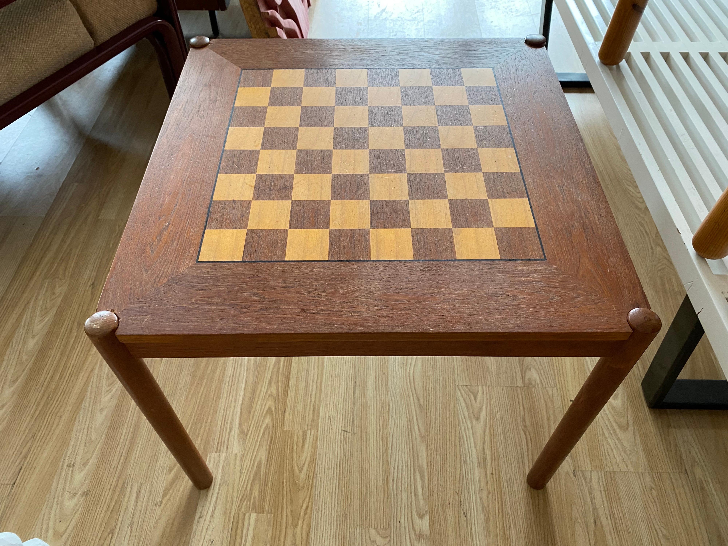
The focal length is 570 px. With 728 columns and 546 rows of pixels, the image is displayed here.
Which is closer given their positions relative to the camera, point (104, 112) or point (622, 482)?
point (622, 482)

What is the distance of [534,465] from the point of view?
1173 millimetres

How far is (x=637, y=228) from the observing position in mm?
1701

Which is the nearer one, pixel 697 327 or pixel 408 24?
pixel 697 327

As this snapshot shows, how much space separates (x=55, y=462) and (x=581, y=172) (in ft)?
4.16

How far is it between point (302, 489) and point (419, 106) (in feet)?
2.83

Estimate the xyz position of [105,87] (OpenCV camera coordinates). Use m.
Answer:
(-1.04, -0.74, 2.28)

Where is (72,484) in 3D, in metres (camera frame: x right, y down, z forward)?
(-0.63, 0.46, 1.23)

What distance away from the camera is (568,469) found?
125 centimetres

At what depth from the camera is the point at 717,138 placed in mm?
1066

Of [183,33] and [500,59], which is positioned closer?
[500,59]

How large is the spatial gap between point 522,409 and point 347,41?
1000mm

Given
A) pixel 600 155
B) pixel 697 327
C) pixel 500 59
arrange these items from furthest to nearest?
pixel 600 155
pixel 500 59
pixel 697 327

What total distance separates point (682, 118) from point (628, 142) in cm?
11

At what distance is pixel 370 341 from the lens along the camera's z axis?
0.86 meters

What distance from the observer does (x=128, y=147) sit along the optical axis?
2.03 metres

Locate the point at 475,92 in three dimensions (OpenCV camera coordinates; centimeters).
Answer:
(25, -40, 126)

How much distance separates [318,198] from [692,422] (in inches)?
40.0

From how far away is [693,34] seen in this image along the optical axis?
1298mm

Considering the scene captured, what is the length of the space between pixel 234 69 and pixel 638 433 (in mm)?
1259

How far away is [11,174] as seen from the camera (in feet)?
6.30

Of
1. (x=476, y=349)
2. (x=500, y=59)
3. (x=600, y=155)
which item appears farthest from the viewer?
(x=600, y=155)

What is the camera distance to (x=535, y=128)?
1.17 metres
